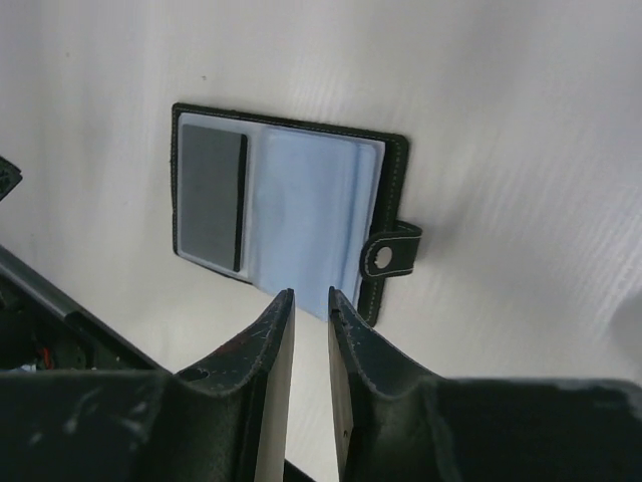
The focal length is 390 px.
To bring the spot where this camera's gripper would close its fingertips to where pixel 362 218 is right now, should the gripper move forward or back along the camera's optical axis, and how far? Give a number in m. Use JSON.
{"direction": "forward", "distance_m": 0.047}

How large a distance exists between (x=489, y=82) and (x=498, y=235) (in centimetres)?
6.5

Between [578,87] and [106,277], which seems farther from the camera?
[106,277]

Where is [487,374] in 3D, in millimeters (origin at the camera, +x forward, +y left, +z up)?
(193, -82, -64)

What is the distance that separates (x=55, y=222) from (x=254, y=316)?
0.771 feet

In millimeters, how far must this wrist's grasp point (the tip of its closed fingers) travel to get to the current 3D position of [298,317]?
99

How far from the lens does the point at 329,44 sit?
193mm

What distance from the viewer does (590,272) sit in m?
0.16

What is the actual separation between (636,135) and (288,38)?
0.527 feet

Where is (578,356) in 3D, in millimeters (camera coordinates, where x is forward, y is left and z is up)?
(170, -113, -49)

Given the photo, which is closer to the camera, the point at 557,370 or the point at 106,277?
the point at 557,370

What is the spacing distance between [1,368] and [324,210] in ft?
1.27

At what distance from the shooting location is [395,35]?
0.18 m

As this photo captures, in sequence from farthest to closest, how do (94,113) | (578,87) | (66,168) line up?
1. (66,168)
2. (94,113)
3. (578,87)

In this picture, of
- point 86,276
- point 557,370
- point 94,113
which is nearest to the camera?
point 557,370

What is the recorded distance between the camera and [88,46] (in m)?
0.28

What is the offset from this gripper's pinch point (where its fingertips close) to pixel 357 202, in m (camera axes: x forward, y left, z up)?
(0.046, -0.022, 0.041)

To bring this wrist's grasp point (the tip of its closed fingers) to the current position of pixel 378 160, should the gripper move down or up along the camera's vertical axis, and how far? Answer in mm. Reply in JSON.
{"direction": "up", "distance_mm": 60}

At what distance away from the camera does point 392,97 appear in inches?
7.25

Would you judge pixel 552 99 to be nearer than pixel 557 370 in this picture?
Yes

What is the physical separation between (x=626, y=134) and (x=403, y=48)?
0.313 feet

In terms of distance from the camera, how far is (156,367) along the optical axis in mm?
336

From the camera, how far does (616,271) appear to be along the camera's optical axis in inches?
6.14

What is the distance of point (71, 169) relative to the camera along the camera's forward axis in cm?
32.8

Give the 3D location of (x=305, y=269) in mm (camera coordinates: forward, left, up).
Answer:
(219, 9, -14)

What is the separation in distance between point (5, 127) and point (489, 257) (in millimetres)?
434

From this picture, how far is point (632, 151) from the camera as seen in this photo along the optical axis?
0.475 feet
